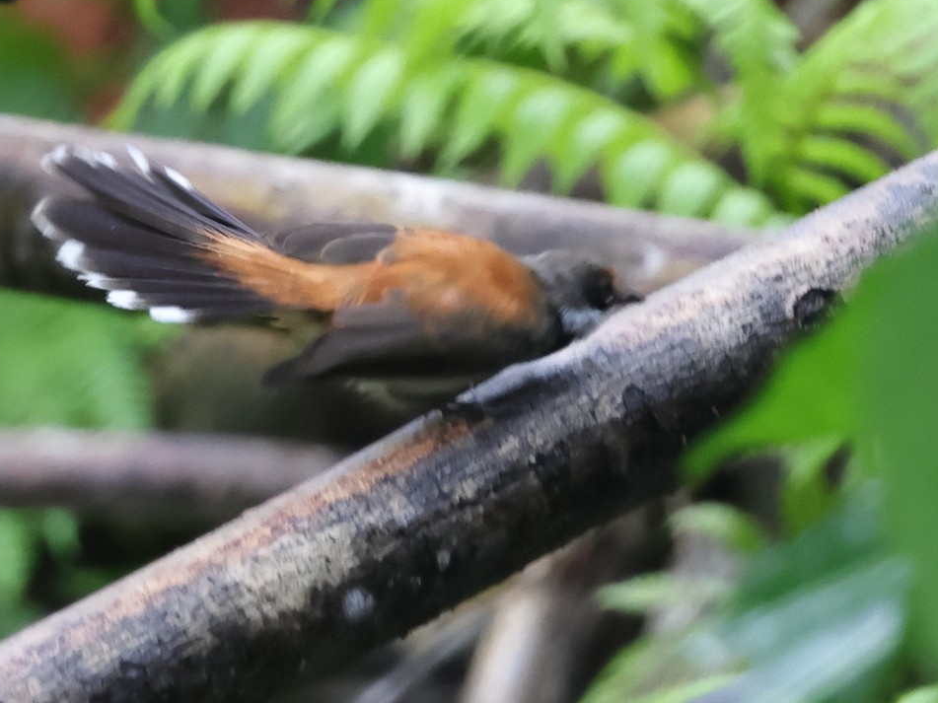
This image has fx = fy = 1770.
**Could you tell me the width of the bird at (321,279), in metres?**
0.037

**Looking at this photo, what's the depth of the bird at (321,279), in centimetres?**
41.1

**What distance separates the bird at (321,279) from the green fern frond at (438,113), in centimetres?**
28.1

